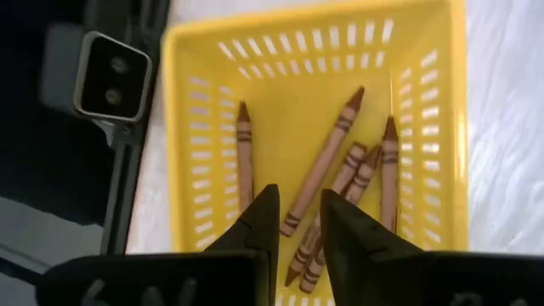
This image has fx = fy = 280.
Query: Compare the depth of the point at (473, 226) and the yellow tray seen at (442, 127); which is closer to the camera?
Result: yellow tray seen at (442, 127)
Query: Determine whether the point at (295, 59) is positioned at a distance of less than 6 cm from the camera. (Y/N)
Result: N
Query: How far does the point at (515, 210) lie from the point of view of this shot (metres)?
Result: 0.139
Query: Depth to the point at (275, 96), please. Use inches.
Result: 6.4
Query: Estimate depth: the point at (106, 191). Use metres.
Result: 0.206
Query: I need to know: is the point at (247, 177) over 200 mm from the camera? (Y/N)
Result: N
